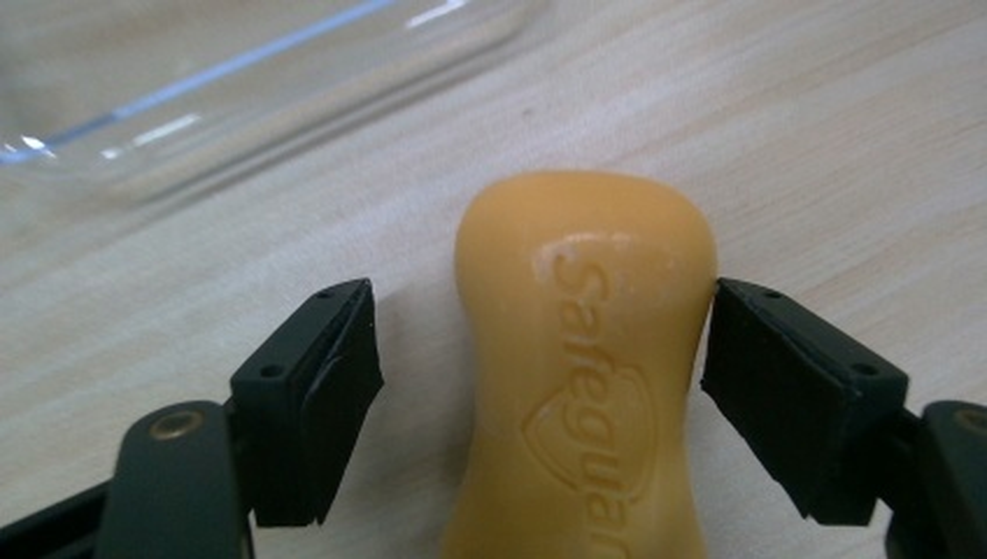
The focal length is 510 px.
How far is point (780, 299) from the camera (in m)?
0.085
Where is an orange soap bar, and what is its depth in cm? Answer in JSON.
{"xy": [587, 250], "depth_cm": 7.6}
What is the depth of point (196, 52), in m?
0.116
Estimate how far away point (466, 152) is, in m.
0.120
